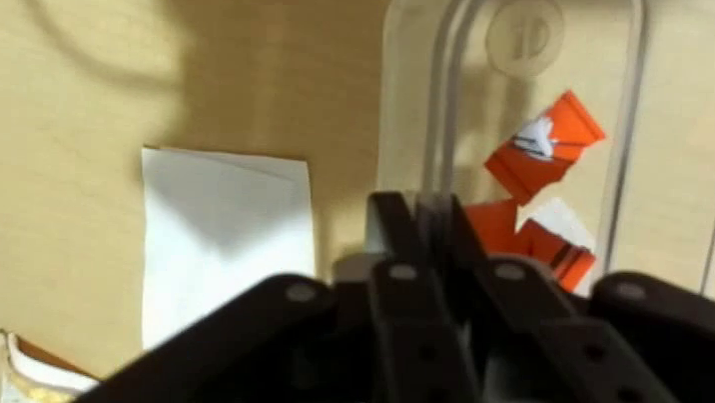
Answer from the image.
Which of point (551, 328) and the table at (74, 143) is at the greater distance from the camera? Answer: the table at (74, 143)
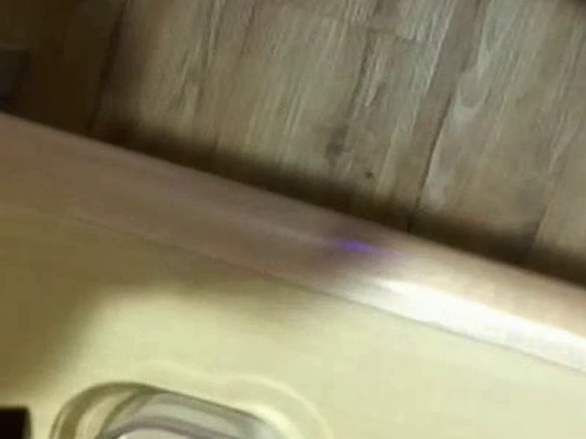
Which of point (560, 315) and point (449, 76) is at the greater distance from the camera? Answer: point (449, 76)
